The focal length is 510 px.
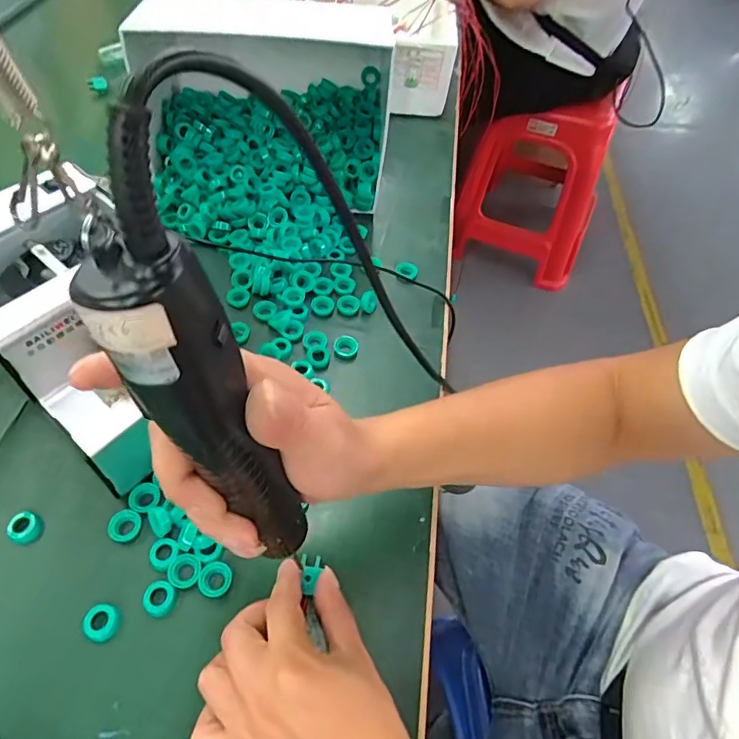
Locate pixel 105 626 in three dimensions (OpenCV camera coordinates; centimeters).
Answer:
(-17.1, 16.5, 33.2)

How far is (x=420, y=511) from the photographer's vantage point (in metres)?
0.396

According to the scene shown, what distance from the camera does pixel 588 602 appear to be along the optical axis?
0.497 m

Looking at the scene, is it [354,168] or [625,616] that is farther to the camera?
[354,168]

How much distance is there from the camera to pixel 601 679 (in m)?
0.434

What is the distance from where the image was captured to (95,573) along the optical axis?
14.02 inches

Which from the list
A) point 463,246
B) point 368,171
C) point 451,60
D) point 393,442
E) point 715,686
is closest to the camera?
point 393,442

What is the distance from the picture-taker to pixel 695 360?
12.32 inches

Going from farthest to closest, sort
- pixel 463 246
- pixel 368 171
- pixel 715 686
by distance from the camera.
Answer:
pixel 463 246 → pixel 368 171 → pixel 715 686

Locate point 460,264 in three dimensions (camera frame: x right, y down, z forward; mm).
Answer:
(250, -294, 1423)

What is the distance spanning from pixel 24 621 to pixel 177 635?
10.3 centimetres

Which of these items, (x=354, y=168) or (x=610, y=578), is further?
(x=354, y=168)

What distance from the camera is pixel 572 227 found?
1356mm

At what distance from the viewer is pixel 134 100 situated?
0.396ft

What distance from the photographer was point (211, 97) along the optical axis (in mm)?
582

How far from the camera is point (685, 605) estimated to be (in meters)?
0.442

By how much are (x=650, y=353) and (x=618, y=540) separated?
24.0 centimetres

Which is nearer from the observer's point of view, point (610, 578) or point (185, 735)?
point (185, 735)

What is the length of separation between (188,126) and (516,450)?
1.621ft

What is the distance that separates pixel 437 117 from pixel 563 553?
58.5 centimetres

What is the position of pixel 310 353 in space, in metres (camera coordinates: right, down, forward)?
(-0.055, -0.016, 0.466)

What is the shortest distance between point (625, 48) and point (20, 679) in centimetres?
129.4

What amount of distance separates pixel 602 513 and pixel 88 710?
0.478 metres
